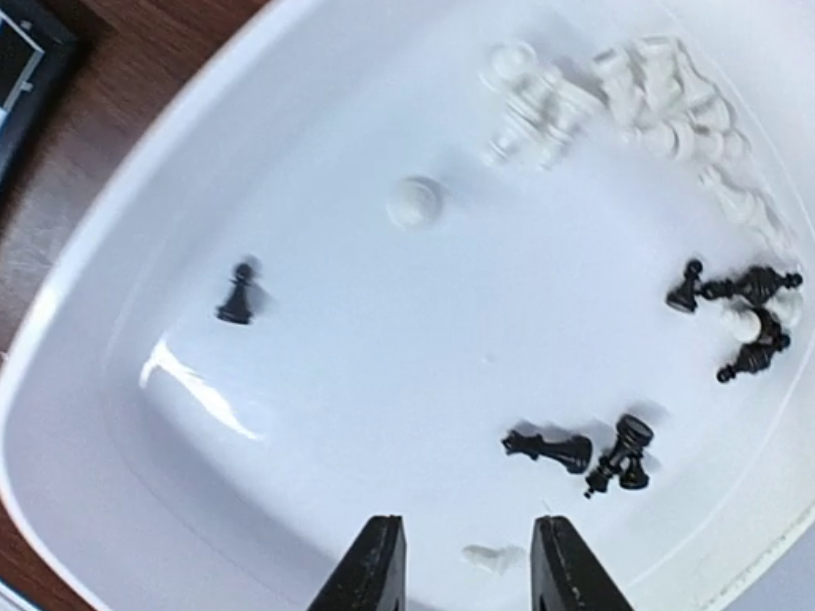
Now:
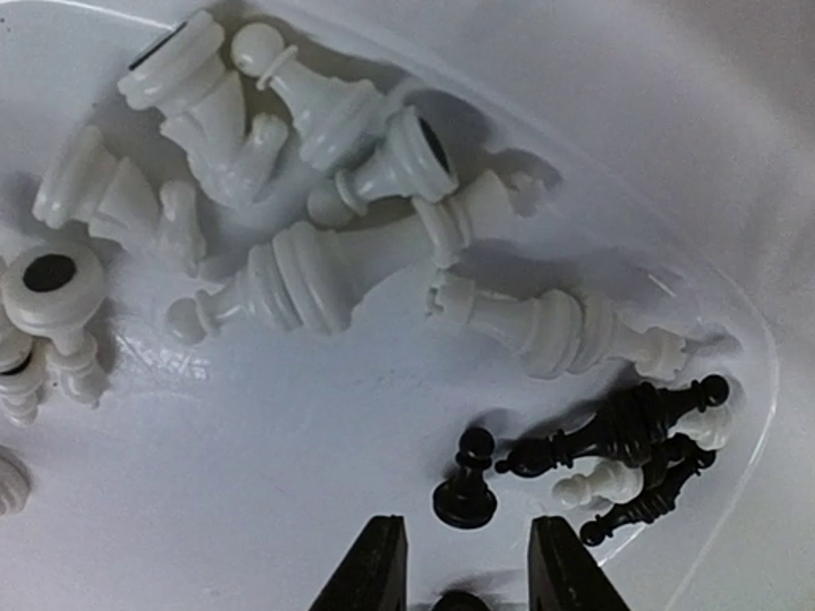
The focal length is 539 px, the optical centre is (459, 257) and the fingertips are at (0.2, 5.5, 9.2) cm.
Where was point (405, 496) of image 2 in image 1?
[649, 295]
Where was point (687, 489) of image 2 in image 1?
[774, 361]
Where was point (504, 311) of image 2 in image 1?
[735, 192]
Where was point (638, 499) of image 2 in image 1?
[752, 350]
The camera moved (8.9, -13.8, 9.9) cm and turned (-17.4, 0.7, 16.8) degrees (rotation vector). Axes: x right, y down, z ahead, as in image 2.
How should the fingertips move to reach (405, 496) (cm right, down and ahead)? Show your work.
In image 1: (649, 295)
Lens distortion: significant, but it mostly cancels in the depth
With the camera's turn undone = (649, 295) rotated by (17.4, -0.7, -16.8) degrees = (628, 73)
Parallax in y = 73 - 496 = -423 px
Pixels from centre = 73 - 257 = -184 px
Depth = (focal length × move down - pixels from centre × move ahead) / parallax = (539 × (-13.8) - (-184) × 9.9) / (-423) = (-7438.2 - (-1821.6)) / (-423) = -5616.6 / (-423) = 13.3 cm
Right of the camera ≈ -1.4 cm
Down from the camera ≈ 6.3 cm
From the fingertips = (right, down, depth) - fingertips = (-1.4, 6.3, 13.3) - (0.2, 5.5, 9.2) = (-1.6, 0.8, 4.1) cm
Is that point where the fingertips would close? no
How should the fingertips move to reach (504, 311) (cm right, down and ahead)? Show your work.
In image 1: (735, 192)
Lens distortion: too large to triangulate
Depth by eye ≈ 10.0 cm
Right of the camera = (x - centre x) × depth / focal length = (504 - 459) × 10.0 / 539 = 0.8 cm
Down from the camera = (y - centre y) × depth / focal length = (311 - 257) × 10.0 / 539 = 1.0 cm
From the fingertips = (right, down, depth) - fingertips = (0.8, 1.0, 10.0) - (0.2, 5.5, 9.2) = (0.6, -4.5, 0.8) cm
Is that point where the fingertips would close? no
